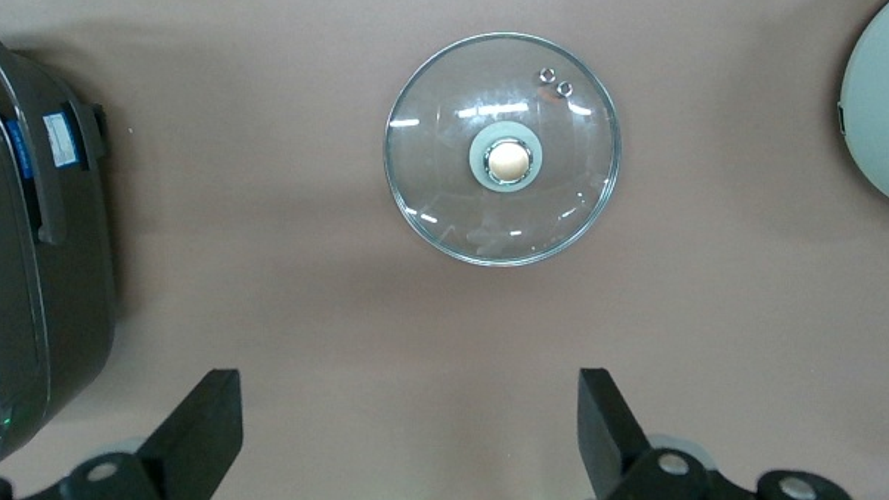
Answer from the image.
* **depth to the lid at pixel [504, 136]:** 54.9 centimetres
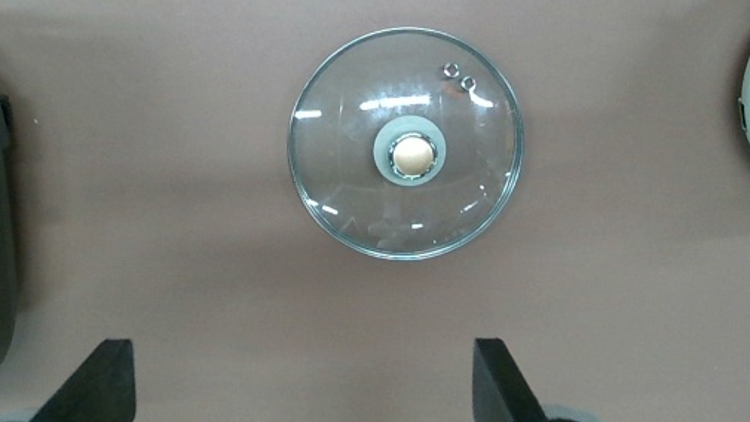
* **depth to the lid at pixel [404, 141]:** 53.8 centimetres
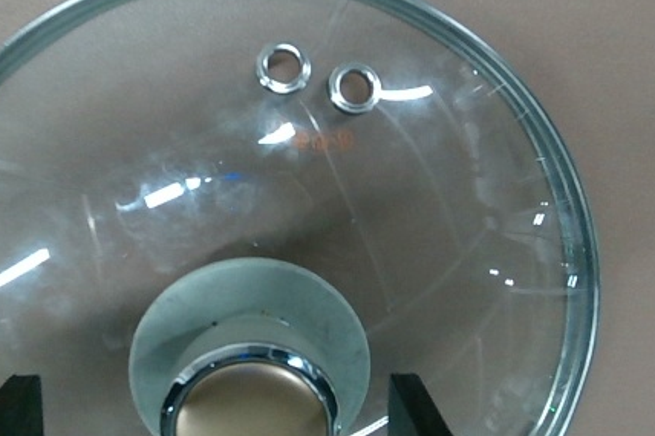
* **depth to the lid at pixel [196, 115]:** 19.2 centimetres
